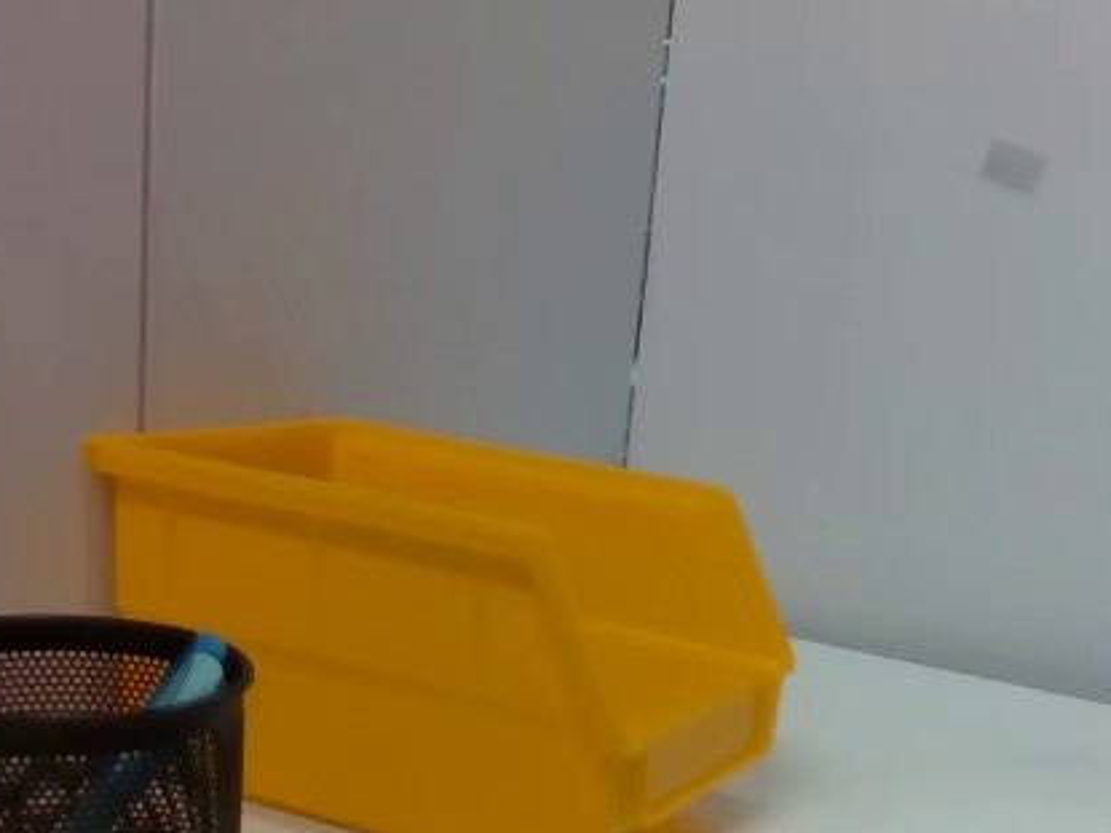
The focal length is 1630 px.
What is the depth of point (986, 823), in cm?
64.2
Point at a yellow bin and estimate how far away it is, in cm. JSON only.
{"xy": [515, 649], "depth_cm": 50.2}
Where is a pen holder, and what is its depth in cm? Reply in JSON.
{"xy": [52, 823], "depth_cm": 33.2}
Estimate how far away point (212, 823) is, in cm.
35.7
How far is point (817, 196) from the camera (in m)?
0.880
